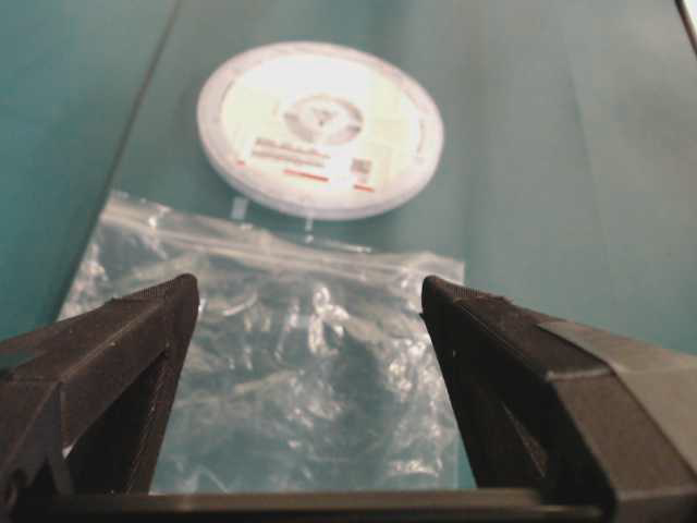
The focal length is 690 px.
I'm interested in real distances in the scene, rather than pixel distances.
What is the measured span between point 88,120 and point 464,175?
24.2 cm

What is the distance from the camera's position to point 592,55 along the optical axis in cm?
56.4

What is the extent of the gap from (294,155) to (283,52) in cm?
9.8

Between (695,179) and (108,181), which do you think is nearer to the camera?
(108,181)

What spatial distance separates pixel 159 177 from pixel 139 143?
0.104ft

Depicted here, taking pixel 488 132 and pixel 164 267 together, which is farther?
pixel 488 132

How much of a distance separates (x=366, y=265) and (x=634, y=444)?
0.317 meters

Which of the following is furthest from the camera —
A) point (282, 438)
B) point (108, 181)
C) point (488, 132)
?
point (488, 132)

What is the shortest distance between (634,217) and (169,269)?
298 mm

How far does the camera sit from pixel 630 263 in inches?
16.79

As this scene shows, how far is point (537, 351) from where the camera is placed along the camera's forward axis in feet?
0.326

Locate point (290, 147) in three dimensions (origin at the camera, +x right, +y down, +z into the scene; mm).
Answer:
(-29, -68, 433)

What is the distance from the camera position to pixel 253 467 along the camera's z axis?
313 millimetres

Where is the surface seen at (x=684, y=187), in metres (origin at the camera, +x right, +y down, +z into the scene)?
(0.241, -0.048, 0.478)

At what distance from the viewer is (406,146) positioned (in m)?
0.451

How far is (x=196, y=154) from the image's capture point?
428mm

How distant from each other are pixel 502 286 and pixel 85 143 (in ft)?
0.866

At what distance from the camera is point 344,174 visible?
1.398ft

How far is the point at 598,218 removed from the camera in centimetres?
44.7

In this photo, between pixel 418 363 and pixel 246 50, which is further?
pixel 246 50

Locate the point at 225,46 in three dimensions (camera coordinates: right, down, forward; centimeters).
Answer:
(-7.9, -15.2, 49.9)

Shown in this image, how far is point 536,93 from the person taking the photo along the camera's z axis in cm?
52.0

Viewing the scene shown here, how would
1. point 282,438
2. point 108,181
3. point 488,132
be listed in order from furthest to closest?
point 488,132
point 108,181
point 282,438
